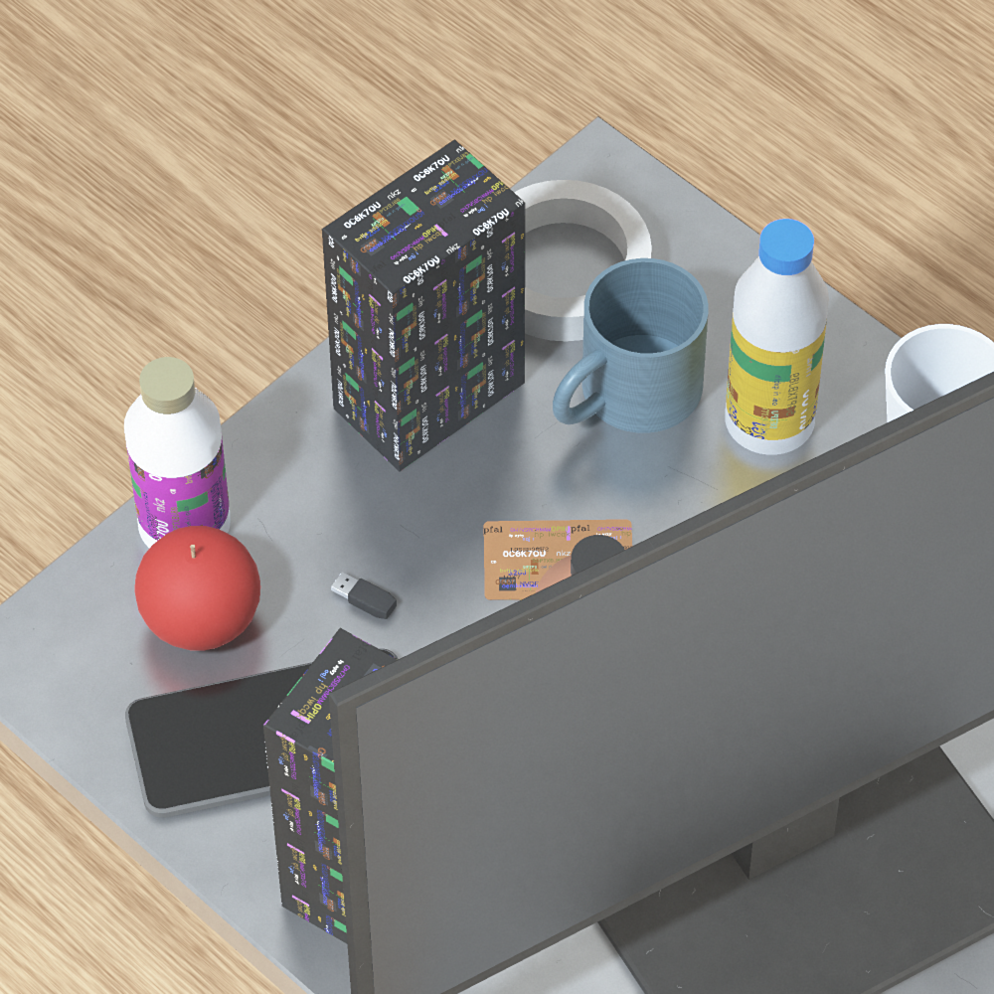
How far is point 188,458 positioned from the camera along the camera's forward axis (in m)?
2.160

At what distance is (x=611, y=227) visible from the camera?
2.361 m

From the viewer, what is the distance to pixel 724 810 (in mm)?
2002

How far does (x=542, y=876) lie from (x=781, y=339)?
39.3 cm

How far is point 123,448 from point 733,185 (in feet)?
1.891

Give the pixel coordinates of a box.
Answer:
[425,303]

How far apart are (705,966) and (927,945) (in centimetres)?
12.1

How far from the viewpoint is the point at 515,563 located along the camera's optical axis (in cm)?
223.8

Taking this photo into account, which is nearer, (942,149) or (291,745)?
(291,745)

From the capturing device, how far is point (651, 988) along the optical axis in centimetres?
207.4

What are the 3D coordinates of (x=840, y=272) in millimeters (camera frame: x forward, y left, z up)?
(3265, -289, 189)

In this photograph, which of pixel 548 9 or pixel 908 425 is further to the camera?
pixel 548 9

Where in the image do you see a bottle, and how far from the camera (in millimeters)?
[776, 343], 2190 millimeters

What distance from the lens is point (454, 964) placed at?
6.472 ft

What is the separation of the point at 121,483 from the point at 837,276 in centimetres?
62.7

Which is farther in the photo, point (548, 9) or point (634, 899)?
point (548, 9)

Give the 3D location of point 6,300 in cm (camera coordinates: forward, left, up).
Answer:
(325.1, 41.2, 16.5)

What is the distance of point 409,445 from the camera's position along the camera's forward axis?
2.261 meters

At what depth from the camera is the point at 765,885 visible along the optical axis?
2.109 meters
